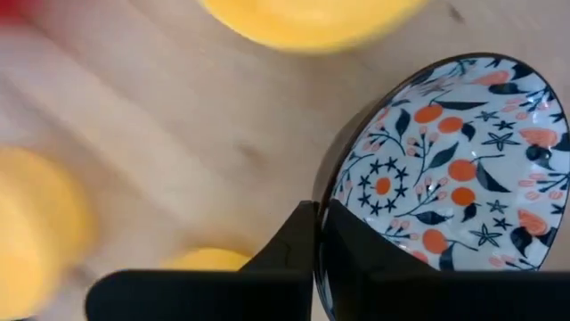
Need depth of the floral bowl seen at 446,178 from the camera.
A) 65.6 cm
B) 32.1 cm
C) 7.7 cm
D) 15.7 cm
D
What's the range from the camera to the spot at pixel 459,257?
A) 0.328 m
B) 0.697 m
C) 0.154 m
C
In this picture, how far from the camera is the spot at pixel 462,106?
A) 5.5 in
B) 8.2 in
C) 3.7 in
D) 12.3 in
A
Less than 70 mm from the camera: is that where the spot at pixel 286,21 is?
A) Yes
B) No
B
